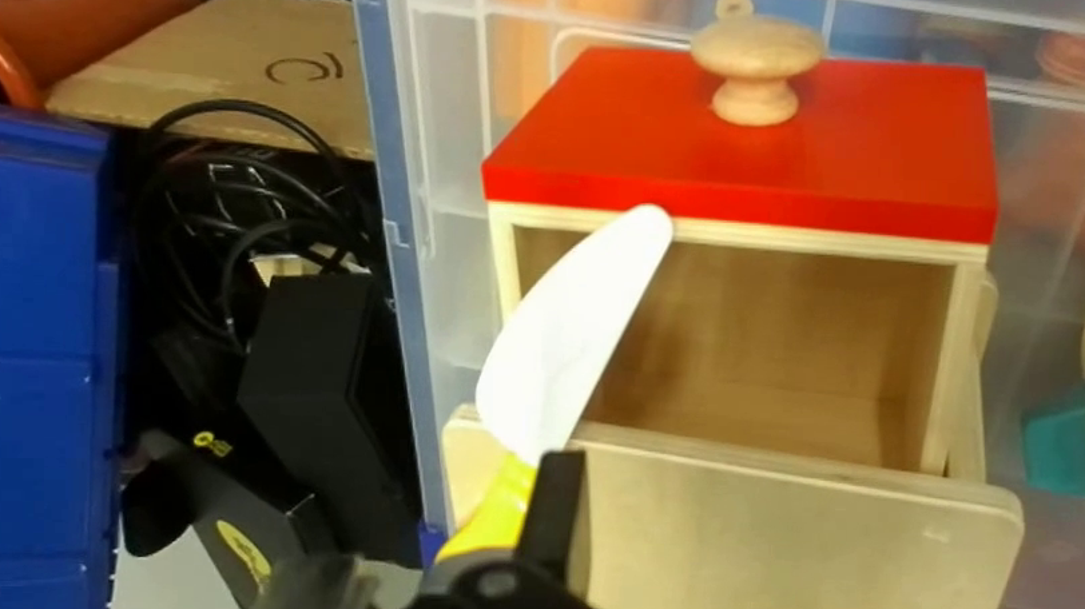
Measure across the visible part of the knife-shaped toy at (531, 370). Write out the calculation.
Real span ≈ 2.6 cm
Edges: (491, 350), (589, 401)
Apparent span = √((589 - 491)² + (401 - 350)²) = 110 px
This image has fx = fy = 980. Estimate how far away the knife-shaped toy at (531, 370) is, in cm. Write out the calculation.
Depth = focal length × real span / apparent span = 980 × 2.6 / 110 = 23.2 cm
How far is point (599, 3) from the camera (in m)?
0.295
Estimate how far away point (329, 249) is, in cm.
55.0
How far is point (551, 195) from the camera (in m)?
0.225
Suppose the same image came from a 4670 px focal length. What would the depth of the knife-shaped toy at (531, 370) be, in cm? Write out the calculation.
Depth = focal length × real span / apparent span = 4670 × 2.6 / 110 = 110.4 cm
